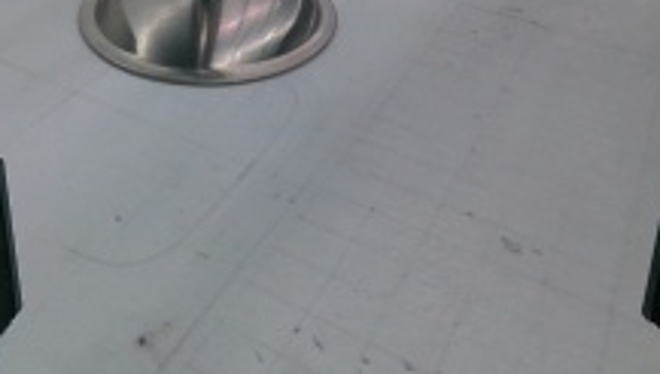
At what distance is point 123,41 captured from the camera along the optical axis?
1.120 ft

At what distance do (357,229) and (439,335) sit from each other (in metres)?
0.054

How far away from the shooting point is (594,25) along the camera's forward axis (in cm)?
41.8

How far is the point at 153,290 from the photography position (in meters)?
0.235

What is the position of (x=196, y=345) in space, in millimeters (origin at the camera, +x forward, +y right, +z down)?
(221, -45, 53)

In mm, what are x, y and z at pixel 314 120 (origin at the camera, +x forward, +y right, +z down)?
(318, -8, -32)

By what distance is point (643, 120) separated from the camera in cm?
34.9

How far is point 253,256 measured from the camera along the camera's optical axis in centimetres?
25.2

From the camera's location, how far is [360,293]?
0.808 feet

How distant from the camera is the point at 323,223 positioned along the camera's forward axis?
0.270 meters

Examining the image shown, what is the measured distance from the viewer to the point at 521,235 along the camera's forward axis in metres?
0.277

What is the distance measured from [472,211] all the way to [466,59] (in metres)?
0.122

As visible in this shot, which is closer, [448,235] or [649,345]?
[649,345]

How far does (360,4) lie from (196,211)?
20.1cm

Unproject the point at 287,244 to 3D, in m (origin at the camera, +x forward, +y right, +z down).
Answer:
(0.259, -0.017, 0.022)

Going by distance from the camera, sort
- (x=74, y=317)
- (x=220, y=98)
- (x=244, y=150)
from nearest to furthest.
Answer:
(x=74, y=317)
(x=244, y=150)
(x=220, y=98)

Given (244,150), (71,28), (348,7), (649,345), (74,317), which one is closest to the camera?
(74,317)

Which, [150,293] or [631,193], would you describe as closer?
[150,293]

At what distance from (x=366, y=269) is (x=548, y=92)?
164 millimetres

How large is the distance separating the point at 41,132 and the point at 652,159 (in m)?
0.284

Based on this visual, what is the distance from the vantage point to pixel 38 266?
0.236 metres

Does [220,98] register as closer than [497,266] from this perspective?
No

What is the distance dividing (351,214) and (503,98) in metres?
0.123
